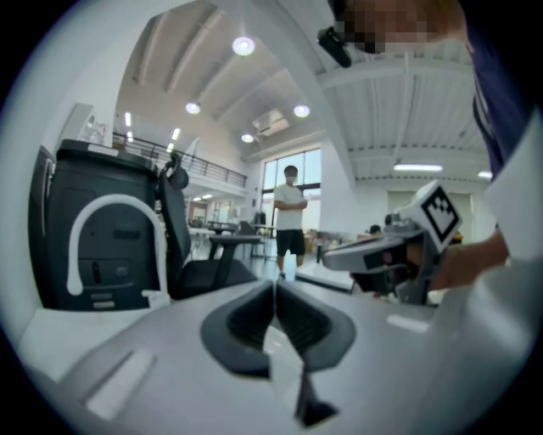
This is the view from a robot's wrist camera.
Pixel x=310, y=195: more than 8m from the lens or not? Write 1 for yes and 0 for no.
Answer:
0
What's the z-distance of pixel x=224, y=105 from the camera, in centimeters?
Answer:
382.6cm
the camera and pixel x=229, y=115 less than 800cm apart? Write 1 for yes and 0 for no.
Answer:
1
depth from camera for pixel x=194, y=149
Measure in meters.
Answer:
4.452m
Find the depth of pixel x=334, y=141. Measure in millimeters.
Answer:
1888mm
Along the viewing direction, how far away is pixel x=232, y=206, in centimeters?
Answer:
632.2cm
